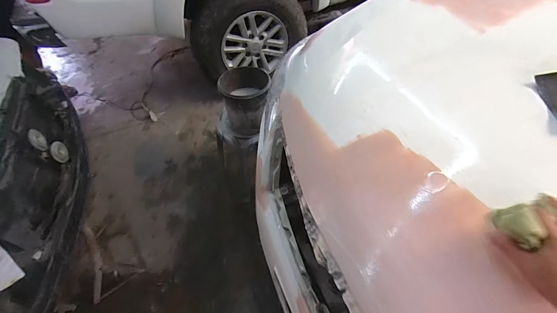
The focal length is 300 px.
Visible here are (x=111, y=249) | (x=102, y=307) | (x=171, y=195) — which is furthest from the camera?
(x=171, y=195)

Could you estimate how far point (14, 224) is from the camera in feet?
3.762

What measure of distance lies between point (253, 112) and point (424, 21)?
2.521 feet

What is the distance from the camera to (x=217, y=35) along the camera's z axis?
2.030 meters

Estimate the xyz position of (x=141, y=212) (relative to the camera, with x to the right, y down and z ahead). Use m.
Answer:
(-0.815, 0.336, 1.811)

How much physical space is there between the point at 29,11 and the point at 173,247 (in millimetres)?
1564

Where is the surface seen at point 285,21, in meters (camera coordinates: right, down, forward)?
(0.047, -0.935, 2.105)

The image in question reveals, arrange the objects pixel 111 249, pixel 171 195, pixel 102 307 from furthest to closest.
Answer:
pixel 171 195
pixel 111 249
pixel 102 307

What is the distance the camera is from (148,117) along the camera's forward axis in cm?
235.9

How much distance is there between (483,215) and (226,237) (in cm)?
134.9

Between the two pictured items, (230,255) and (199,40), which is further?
(199,40)

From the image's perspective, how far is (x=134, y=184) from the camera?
6.414 ft

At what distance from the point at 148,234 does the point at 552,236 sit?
5.693ft

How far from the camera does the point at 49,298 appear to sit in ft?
3.605

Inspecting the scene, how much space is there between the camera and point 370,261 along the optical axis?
54.1cm

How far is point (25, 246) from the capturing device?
119.4cm

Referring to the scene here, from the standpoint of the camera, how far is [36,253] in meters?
1.172

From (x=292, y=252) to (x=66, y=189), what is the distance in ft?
3.630

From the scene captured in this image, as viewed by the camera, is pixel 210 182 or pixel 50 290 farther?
pixel 210 182

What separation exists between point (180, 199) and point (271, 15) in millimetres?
1355

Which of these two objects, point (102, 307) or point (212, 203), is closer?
point (102, 307)

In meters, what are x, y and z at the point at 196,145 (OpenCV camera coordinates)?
(-0.579, -0.079, 2.142)

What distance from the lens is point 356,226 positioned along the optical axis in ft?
1.914
